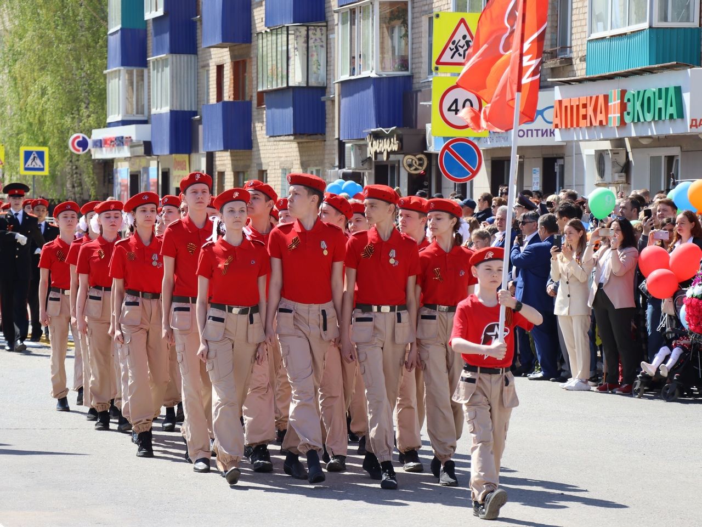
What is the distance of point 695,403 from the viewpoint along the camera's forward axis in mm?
13117

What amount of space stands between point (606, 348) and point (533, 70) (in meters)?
5.63

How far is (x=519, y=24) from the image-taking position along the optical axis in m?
8.71

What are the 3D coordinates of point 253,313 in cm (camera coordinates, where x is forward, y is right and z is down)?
(920, -70, 36)

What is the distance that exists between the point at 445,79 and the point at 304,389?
13.2 m

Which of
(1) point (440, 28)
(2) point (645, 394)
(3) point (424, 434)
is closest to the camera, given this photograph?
(3) point (424, 434)

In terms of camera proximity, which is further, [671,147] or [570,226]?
[671,147]

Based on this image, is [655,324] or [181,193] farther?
[655,324]

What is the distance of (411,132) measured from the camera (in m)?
28.0

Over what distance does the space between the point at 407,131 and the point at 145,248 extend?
17695 mm

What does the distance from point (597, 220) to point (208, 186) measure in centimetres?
799

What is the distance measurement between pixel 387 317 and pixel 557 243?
600 centimetres

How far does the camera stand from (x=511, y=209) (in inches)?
324

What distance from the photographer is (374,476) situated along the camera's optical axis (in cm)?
929

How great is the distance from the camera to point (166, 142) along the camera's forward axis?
44062 millimetres

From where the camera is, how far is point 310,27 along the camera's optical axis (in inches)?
1356

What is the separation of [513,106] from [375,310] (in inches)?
71.8

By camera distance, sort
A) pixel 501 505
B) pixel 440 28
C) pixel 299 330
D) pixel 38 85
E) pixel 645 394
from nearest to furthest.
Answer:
pixel 501 505
pixel 299 330
pixel 645 394
pixel 440 28
pixel 38 85

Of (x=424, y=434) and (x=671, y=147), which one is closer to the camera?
(x=424, y=434)

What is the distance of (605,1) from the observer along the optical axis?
72.7 ft

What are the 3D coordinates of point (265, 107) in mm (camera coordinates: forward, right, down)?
(37094, -2476, -4522)

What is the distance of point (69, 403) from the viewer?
13367 millimetres

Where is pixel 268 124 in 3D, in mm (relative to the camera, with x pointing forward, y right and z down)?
(36094, -2332, -3920)
